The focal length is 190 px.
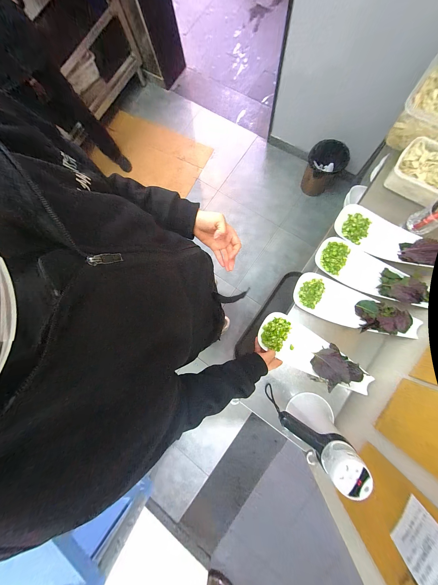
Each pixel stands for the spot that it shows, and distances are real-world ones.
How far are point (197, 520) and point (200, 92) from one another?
10.880ft

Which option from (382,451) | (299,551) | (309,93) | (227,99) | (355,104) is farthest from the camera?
(227,99)

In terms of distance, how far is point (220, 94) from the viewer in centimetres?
172.4

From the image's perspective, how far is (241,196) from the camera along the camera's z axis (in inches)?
61.70

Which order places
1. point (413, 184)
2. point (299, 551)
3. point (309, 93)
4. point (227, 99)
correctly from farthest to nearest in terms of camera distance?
point (227, 99), point (309, 93), point (299, 551), point (413, 184)

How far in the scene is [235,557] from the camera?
1.136m

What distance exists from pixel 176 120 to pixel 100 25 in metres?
0.667

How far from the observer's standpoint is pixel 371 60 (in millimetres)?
1125

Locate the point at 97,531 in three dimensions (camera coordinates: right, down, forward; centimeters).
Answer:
(-43.3, 85.2, 67.2)

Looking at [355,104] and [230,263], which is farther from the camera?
[355,104]

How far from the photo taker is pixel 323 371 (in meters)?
0.558

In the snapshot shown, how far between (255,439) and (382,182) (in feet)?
4.932

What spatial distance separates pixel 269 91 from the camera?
161.8cm

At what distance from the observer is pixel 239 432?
1300 mm

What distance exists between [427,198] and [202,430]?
5.218 feet

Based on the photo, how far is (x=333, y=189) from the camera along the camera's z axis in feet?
4.599

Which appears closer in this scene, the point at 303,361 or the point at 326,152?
the point at 303,361

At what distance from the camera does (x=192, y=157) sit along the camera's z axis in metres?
1.628

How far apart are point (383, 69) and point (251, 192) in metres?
0.953

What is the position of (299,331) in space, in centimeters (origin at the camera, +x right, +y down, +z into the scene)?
(25.3, 12.1, 59.6)

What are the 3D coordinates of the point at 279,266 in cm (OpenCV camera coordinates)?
(45.4, -19.9, 141.9)

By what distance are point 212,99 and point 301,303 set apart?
217.0 centimetres

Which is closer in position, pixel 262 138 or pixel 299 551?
pixel 299 551
